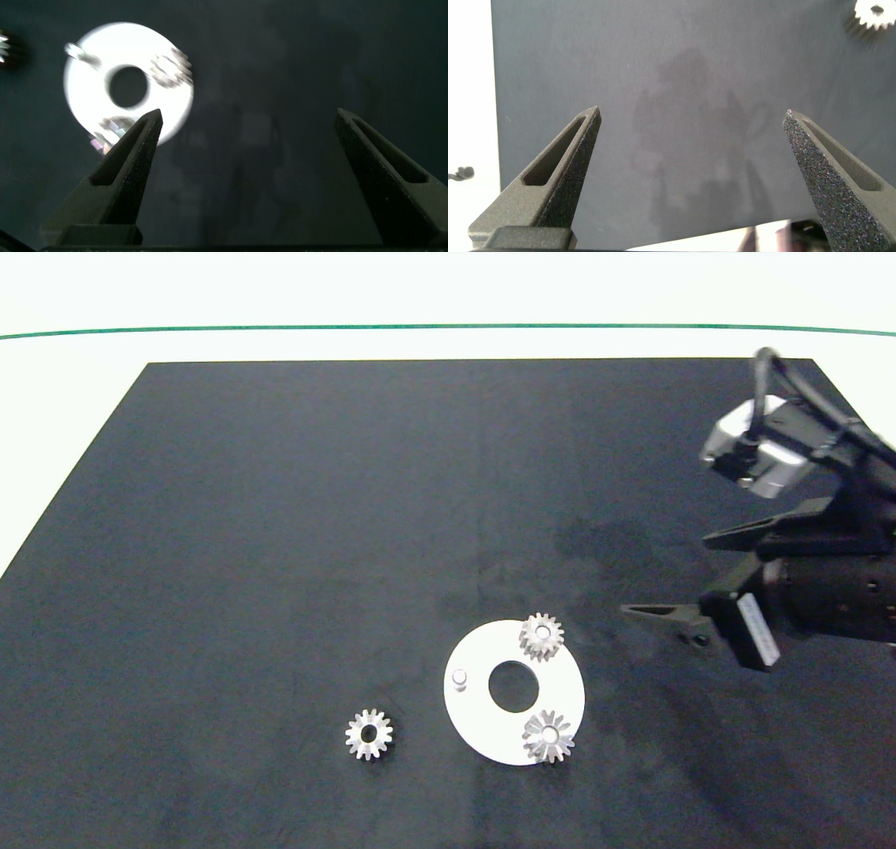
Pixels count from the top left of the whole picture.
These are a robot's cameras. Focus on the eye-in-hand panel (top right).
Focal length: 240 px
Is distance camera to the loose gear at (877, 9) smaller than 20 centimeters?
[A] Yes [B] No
B
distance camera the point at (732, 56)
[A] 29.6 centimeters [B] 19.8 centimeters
A
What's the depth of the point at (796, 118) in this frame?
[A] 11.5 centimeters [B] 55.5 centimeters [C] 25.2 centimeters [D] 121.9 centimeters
A
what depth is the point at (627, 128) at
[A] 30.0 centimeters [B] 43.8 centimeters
A
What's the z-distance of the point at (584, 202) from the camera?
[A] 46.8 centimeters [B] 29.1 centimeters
B
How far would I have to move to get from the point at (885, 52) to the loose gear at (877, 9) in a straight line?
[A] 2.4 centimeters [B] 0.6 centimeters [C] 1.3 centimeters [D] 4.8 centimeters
D
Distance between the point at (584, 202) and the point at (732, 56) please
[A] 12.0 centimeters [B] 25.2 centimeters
B
